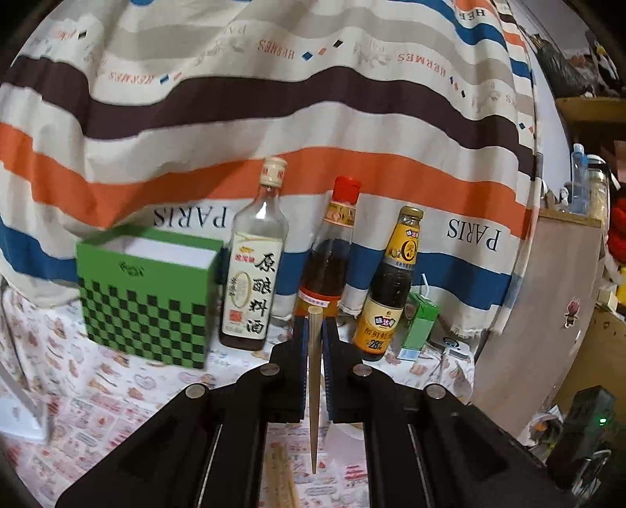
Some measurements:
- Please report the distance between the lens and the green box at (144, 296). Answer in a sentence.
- Measured from the camera, the green box at (144, 296) is 205 mm away.
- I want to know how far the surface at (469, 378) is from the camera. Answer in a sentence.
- The estimated depth of the surface at (469, 378) from the camera is 382 mm.
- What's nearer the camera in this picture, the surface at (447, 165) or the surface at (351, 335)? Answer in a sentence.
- Of the surface at (447, 165) and the surface at (351, 335), the lower depth value goes to the surface at (447, 165).
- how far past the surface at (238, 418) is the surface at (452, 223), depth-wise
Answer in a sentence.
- Compared with the surface at (238, 418), the surface at (452, 223) is farther from the lens by 325 mm.
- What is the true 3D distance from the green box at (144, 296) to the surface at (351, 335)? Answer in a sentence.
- The green box at (144, 296) and the surface at (351, 335) sit about 341 mm from each other.
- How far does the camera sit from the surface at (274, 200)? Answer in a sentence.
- Looking through the camera, the surface at (274, 200) is about 284 mm away.
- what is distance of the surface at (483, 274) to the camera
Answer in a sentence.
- The camera's distance to the surface at (483, 274) comes out to 309 mm.
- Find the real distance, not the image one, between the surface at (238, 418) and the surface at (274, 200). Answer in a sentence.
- The distance of the surface at (238, 418) from the surface at (274, 200) is about 260 mm.
